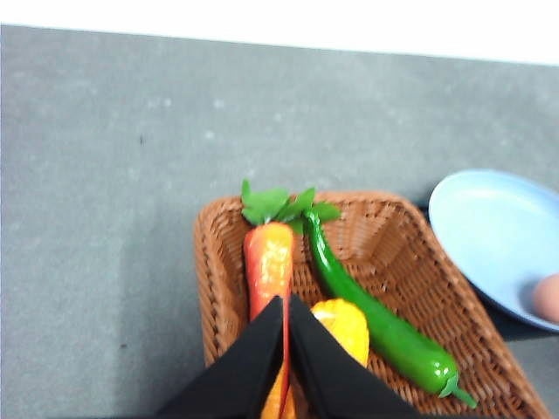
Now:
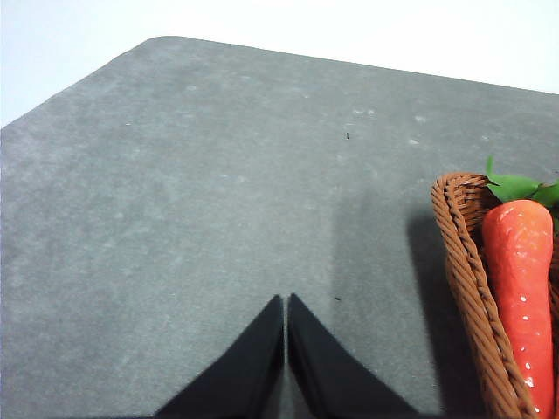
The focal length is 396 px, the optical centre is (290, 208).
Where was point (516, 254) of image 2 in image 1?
[260, 279]
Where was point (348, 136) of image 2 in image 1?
[141, 140]
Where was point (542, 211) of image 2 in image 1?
[283, 232]
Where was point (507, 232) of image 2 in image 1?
[254, 259]
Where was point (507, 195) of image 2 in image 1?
[260, 216]
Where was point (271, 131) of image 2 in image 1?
[50, 151]
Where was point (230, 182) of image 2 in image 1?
[1, 233]
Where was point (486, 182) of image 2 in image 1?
[242, 206]
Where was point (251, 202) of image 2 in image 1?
[28, 255]
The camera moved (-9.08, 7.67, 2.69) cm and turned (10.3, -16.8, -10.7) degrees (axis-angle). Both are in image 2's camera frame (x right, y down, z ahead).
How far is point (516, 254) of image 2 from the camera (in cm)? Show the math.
Same point in image 1: (260, 279)
Lens distortion: small
With the camera's turn undone = (260, 279) rotated by (-10.3, 16.8, 10.7) degrees = (358, 362)
Disparity in x = 358 − 516 = -158 px
Pixels from centre = 358 − 290 = 68 px
Depth = (focal length × move right − pixels from centre × move ahead) ÷ disparity = (396 × (-9.08) − 68 × 2.69) ÷ (-158) = (-3595.68 − 182.92) ÷ (-158) = -3778.6 ÷ (-158) = 23.9 cm
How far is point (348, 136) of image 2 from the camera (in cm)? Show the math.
Same point in image 1: (141, 140)
Lens distortion: small
With the camera's turn undone = (141, 140) rotated by (-10.3, 16.8, 10.7) degrees = (272, 200)
Disparity in x = 272 − 348 = -76 px
Pixels from centre = 272 − 290 = -18 px
Depth = (focal length × move right − pixels from centre × move ahead) ÷ disparity = (396 × (-9.08) − (-18) × 2.69) ÷ (-76) = (-3595.68 − (-48.42)) ÷ (-76) = -3547.26 ÷ (-76) = 46.7 cm
